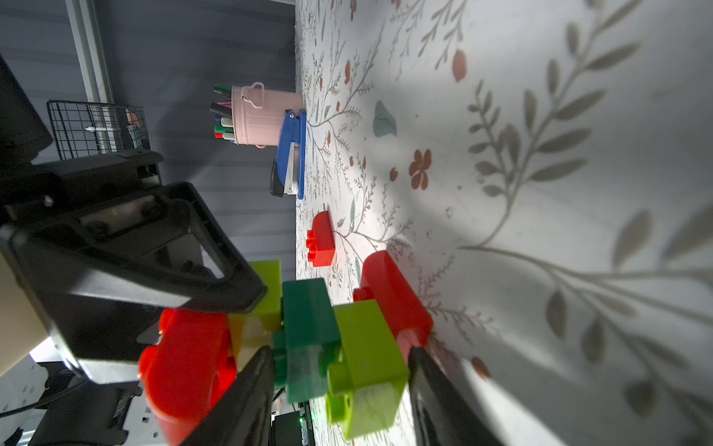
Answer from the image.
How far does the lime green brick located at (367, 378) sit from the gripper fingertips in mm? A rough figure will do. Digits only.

18

